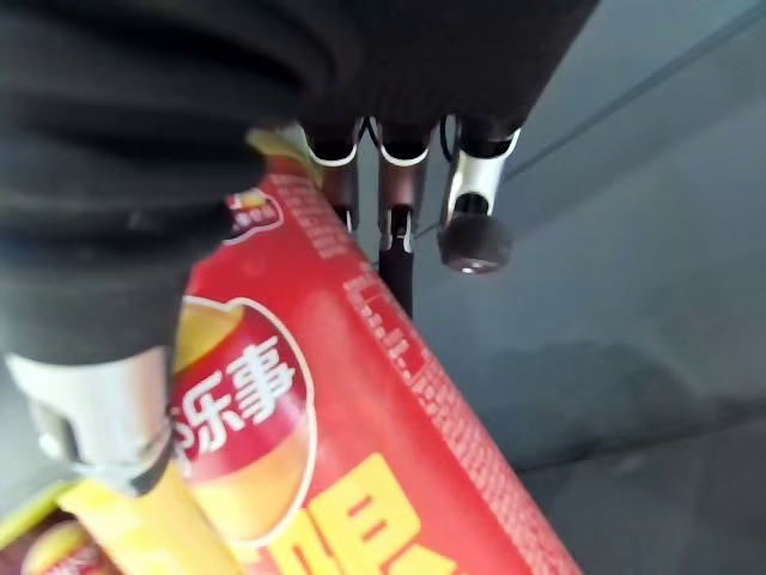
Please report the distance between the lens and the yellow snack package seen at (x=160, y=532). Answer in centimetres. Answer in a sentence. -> The estimated depth of the yellow snack package seen at (x=160, y=532) from the camera is 18.8 cm.
